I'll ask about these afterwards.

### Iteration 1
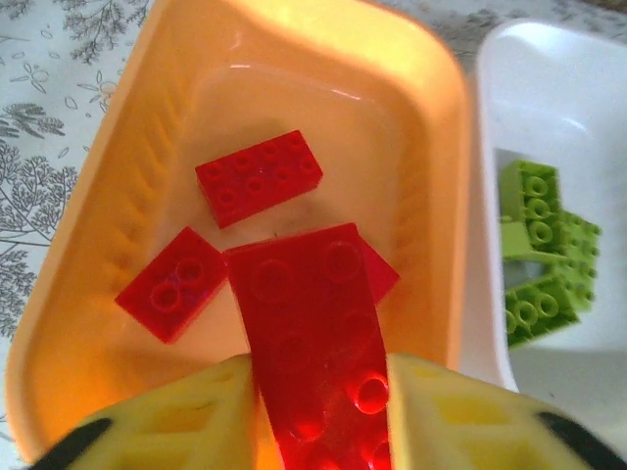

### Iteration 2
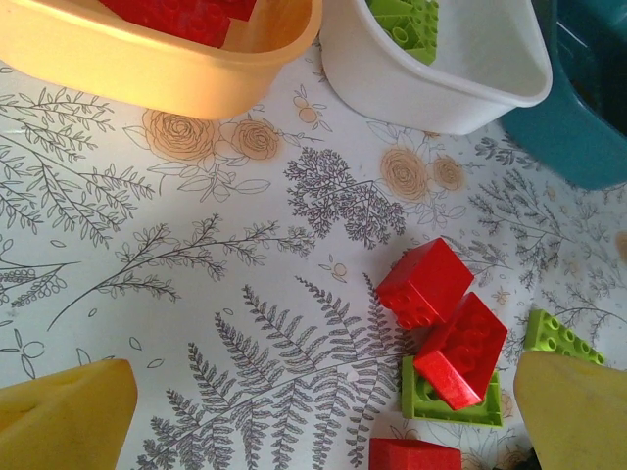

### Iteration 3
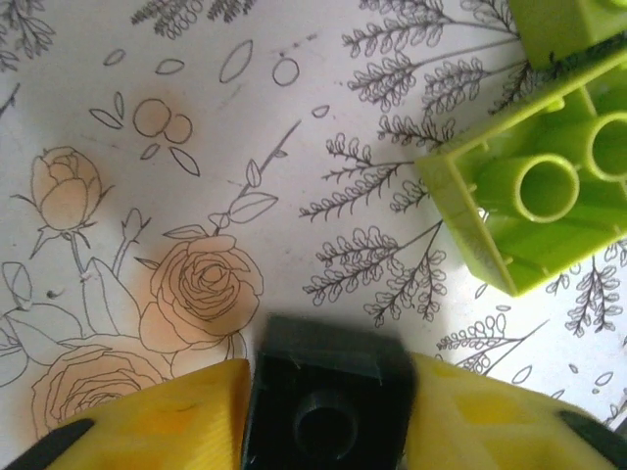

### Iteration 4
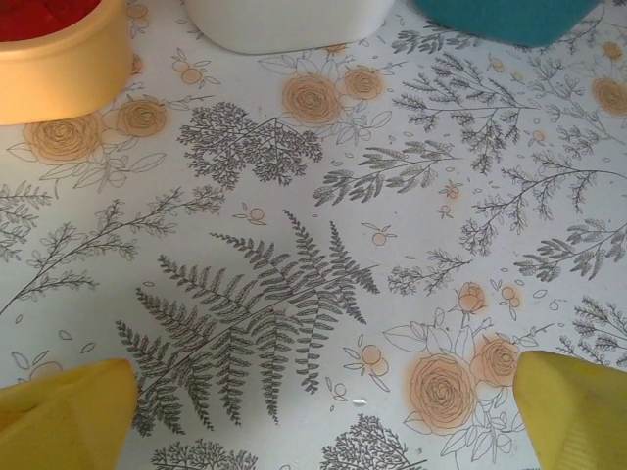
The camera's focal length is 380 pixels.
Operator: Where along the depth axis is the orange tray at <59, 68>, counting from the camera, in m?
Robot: 0.17
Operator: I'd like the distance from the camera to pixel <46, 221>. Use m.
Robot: 0.19
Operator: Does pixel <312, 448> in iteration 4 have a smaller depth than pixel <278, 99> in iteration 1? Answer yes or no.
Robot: yes
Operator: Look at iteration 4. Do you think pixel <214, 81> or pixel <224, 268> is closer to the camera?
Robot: pixel <224, 268>
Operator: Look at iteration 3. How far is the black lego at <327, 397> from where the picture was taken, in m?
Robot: 0.08
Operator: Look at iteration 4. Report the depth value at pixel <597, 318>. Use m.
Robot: 0.24
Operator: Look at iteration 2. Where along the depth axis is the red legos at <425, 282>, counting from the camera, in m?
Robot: 0.20
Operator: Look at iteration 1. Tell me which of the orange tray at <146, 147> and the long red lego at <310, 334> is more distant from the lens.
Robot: orange tray
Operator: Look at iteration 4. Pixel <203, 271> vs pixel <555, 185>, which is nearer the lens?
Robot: pixel <203, 271>
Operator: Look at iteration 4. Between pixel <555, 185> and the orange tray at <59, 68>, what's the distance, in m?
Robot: 0.31
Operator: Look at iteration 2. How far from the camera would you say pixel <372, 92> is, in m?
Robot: 0.24
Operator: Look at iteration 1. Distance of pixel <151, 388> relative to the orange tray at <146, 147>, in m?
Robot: 0.12
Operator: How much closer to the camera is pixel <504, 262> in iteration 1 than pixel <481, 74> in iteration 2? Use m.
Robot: 0.07
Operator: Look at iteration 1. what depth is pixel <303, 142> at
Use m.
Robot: 0.22
